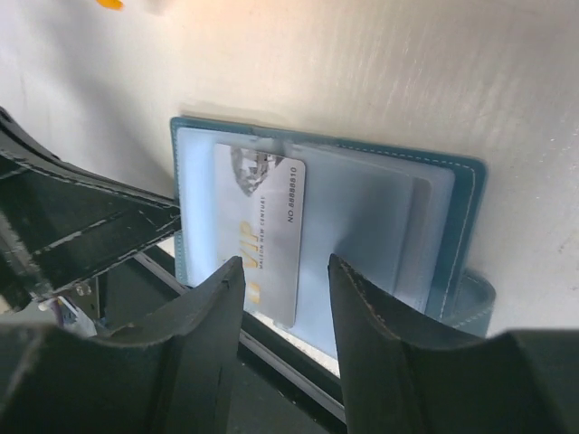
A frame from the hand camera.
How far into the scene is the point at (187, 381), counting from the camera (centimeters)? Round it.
7 centimeters
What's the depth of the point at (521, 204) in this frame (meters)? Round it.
0.12 meters
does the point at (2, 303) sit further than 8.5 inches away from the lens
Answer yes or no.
no
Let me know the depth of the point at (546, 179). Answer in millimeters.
112 millimeters
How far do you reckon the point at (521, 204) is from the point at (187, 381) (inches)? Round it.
5 inches
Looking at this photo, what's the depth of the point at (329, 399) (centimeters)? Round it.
20 centimeters
